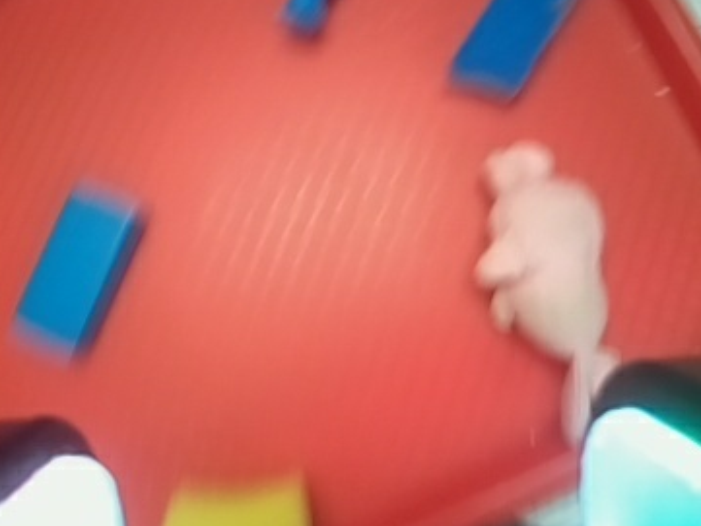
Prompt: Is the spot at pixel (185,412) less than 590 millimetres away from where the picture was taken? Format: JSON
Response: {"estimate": true}

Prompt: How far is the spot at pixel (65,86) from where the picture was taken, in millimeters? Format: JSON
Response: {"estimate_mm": 273}

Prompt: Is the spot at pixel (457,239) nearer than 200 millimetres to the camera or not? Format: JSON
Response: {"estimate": false}

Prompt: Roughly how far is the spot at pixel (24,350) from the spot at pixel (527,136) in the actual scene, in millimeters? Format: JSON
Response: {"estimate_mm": 225}

